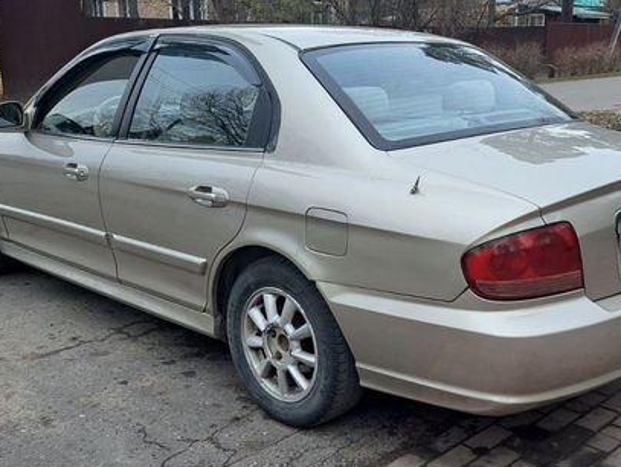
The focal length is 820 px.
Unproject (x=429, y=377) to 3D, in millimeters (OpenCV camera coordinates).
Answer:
(424, 513, 2858)

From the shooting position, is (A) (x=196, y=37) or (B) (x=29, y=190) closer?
(A) (x=196, y=37)

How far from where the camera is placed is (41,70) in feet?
66.3

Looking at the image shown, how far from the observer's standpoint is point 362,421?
348 cm

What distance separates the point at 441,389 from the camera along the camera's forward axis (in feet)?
9.32

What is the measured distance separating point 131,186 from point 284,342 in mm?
1145

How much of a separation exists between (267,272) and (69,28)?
18741mm

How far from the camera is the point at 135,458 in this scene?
3.25 m

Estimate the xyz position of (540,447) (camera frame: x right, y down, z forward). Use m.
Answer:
(0.93, 0.86, 3.19)

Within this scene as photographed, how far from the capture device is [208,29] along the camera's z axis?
405 centimetres

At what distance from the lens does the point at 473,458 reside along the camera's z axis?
3.14 metres

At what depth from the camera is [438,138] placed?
3.26 meters

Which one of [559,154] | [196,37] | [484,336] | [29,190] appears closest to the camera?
[484,336]

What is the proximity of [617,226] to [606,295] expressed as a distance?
25cm

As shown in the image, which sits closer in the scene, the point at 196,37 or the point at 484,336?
the point at 484,336

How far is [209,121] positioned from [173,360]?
4.13 feet

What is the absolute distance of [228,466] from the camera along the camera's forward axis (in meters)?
3.16

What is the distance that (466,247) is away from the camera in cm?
266

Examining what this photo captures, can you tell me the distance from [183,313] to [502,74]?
1.98 meters

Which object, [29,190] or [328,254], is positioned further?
[29,190]

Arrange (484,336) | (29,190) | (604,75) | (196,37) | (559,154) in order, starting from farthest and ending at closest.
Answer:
(604,75) > (29,190) > (196,37) > (559,154) > (484,336)

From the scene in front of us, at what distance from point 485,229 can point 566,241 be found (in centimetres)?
31

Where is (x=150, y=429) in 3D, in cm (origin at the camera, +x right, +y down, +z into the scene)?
(-67, 83, 349)
